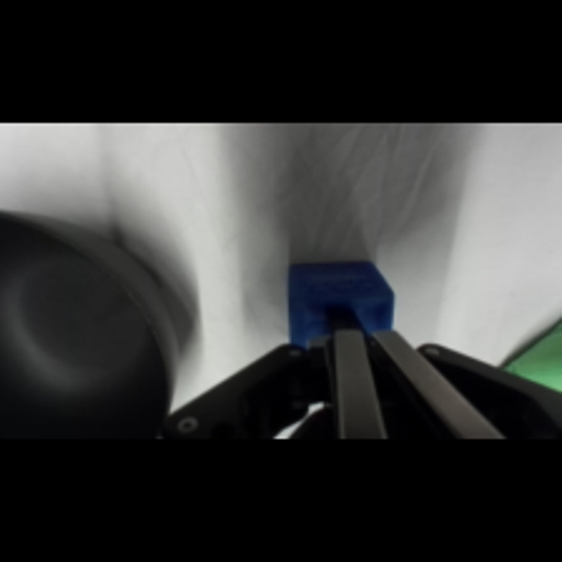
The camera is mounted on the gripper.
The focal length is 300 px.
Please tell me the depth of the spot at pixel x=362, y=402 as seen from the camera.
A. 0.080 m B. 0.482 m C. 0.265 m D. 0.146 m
A
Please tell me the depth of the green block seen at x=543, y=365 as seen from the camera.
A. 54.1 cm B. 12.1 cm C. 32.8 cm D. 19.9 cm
D
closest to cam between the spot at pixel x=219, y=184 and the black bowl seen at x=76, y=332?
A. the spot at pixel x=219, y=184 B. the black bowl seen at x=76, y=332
A
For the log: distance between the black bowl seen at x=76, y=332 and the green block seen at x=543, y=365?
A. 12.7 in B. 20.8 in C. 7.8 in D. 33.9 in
A
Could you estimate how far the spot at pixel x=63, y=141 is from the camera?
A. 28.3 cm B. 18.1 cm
B
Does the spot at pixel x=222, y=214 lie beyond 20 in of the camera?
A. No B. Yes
A
